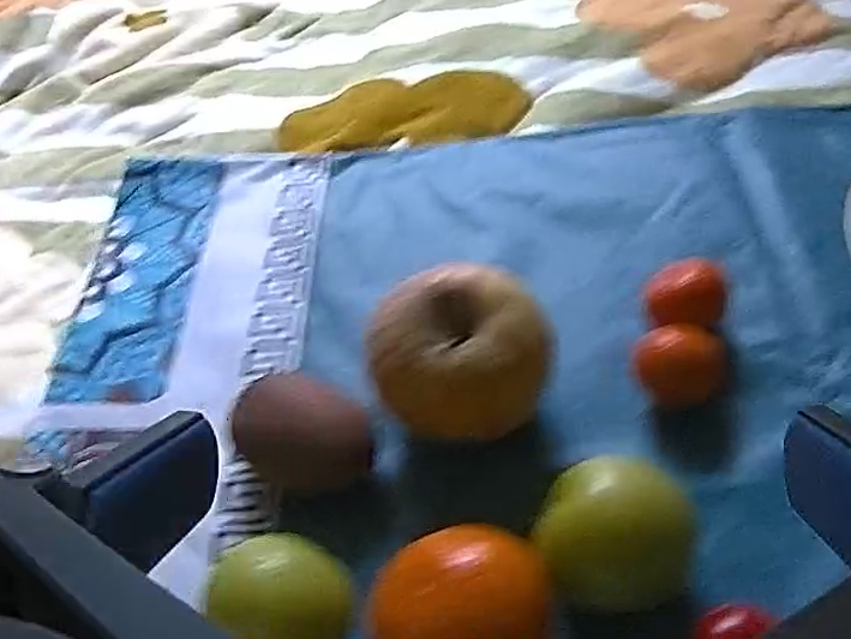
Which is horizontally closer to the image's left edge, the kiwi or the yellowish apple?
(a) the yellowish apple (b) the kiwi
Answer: (b) the kiwi
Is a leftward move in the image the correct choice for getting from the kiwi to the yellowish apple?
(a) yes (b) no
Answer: (b) no
